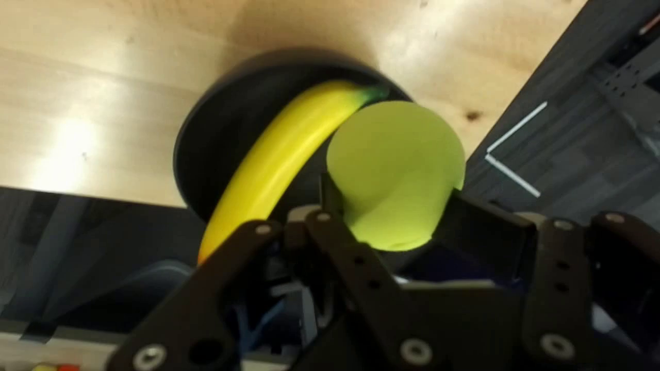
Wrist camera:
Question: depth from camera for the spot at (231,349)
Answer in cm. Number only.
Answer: 8.3

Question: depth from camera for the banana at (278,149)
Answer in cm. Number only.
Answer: 24.5

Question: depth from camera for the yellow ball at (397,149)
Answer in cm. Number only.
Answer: 15.3

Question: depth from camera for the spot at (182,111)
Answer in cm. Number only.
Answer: 28.1

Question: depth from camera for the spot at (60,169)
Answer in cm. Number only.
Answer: 30.0

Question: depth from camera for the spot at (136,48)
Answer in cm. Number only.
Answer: 24.8

